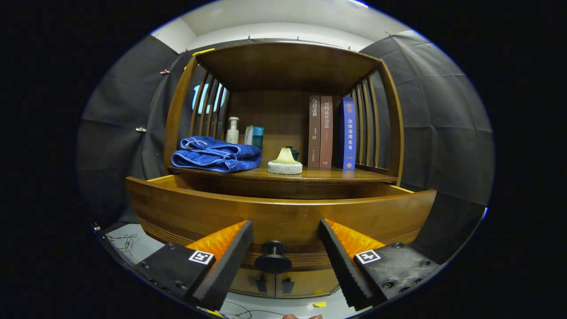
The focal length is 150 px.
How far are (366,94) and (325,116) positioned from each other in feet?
0.595

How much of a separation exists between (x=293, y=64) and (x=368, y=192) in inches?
18.68

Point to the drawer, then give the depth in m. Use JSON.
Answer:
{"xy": [283, 212], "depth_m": 0.136}

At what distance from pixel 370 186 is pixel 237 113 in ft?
1.947

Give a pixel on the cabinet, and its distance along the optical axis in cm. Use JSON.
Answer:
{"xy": [283, 110], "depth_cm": 57.9}

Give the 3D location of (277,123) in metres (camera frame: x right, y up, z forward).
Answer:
(-0.036, 0.201, 0.584)

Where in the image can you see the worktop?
[319,175]

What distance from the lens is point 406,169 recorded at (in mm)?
642

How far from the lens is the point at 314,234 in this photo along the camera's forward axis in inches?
5.44

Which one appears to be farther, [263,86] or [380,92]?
[380,92]

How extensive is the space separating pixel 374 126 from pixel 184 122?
1157 millimetres

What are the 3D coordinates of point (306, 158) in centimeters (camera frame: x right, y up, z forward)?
(8.1, 3.3, 59.2)

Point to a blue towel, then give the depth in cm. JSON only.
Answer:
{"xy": [217, 155], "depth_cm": 26.0}

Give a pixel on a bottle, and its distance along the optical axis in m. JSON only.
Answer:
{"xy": [232, 130], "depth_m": 0.477}

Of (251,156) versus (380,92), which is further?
(380,92)

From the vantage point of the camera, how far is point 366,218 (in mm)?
139

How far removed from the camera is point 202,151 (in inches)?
10.44

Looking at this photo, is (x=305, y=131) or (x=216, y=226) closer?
(x=216, y=226)

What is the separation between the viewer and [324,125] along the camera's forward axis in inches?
16.71

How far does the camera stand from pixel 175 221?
134mm

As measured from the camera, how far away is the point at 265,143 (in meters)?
0.593

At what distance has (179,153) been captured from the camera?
0.826 ft
